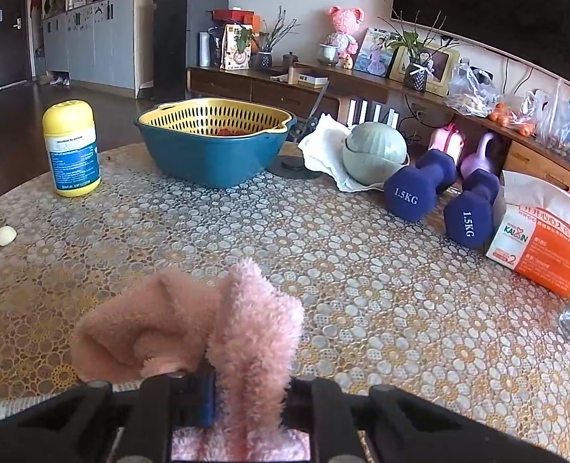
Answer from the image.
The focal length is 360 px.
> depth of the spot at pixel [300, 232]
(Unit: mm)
372
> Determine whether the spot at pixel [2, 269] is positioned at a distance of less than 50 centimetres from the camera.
yep
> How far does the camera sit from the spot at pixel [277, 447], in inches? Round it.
4
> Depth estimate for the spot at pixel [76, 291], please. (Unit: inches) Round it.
10
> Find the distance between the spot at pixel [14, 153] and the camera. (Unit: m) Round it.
1.85
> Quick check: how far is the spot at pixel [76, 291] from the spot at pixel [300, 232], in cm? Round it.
22
